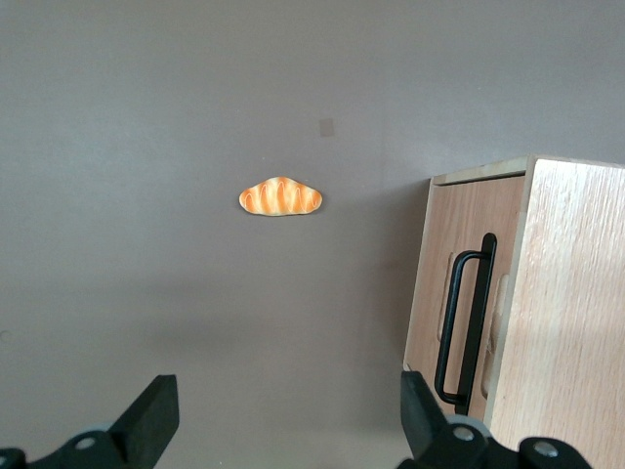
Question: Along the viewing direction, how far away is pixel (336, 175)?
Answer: ~64.4 centimeters

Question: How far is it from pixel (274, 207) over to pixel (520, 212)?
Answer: ~38.0 centimeters

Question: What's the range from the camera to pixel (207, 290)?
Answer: ~66.9 centimeters

